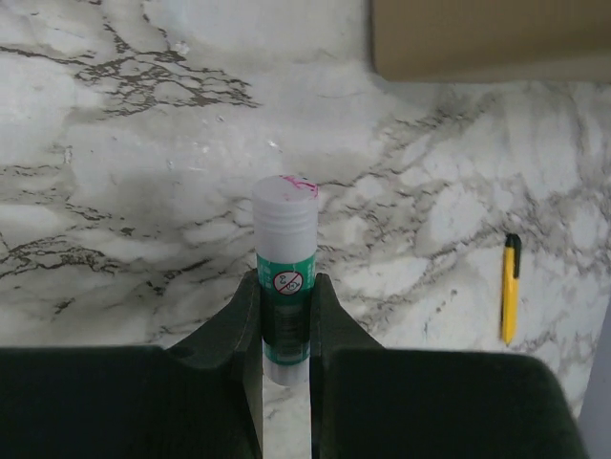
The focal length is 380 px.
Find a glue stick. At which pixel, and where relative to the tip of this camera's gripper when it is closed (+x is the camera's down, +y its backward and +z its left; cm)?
(284, 229), offset (-2.0, 4.0, 0.0)

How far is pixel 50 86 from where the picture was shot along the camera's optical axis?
0.127 metres

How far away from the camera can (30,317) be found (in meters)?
0.137

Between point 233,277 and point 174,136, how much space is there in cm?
7.0

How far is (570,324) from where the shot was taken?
44.5 centimetres

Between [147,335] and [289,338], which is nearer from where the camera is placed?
[289,338]

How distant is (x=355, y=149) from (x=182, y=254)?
0.108m

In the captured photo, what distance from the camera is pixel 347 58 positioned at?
19.3 centimetres

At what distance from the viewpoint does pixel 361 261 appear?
227 mm

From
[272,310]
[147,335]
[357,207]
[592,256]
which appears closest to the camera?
[272,310]

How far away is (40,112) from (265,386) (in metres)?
0.118

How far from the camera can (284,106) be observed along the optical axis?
17.7 cm

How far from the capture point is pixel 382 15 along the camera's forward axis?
0.587ft

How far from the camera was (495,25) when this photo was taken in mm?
134

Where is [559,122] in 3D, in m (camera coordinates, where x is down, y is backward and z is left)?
(-0.100, -0.333, -0.226)

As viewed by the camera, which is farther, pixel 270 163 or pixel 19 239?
pixel 270 163

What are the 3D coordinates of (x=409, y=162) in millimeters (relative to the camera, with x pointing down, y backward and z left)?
(-45, -233, -63)

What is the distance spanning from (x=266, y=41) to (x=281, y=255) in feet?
0.352
